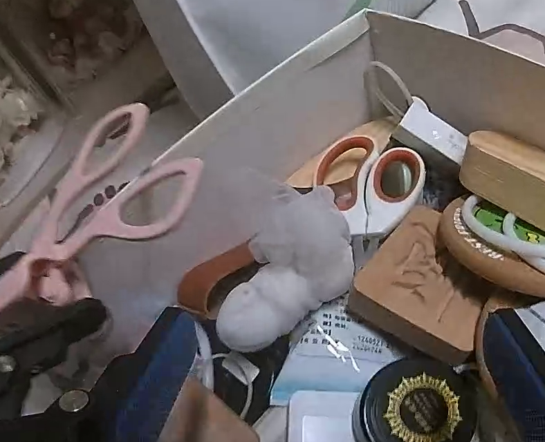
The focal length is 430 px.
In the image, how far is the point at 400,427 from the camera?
0.473 feet

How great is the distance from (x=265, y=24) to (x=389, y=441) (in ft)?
0.885

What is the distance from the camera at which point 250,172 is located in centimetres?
24.8

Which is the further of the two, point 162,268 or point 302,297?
point 162,268

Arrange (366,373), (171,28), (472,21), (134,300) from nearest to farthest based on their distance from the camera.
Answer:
(366,373), (134,300), (171,28), (472,21)

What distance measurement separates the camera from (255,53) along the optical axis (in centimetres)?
29.5

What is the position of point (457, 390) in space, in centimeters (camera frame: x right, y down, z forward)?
(7.2, 7.0, 15.1)

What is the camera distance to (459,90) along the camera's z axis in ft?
0.709

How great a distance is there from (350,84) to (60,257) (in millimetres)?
197

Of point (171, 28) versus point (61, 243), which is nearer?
point (61, 243)

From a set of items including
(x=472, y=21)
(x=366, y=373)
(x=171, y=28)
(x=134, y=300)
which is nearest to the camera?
(x=366, y=373)

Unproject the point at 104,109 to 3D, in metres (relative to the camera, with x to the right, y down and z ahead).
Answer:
(-0.204, -0.128, 0.468)

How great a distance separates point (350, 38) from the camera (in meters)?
0.237

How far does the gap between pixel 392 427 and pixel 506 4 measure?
1.383 ft

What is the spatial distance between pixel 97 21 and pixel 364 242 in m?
0.467

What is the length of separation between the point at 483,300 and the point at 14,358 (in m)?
0.197

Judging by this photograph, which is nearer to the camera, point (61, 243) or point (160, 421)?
point (160, 421)

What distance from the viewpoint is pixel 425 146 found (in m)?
0.232

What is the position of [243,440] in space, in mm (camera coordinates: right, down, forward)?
(-15, 90, 159)

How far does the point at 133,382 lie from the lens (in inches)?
3.36

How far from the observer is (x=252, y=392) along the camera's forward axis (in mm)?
189

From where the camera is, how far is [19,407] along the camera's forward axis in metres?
0.124

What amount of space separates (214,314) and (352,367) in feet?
0.252
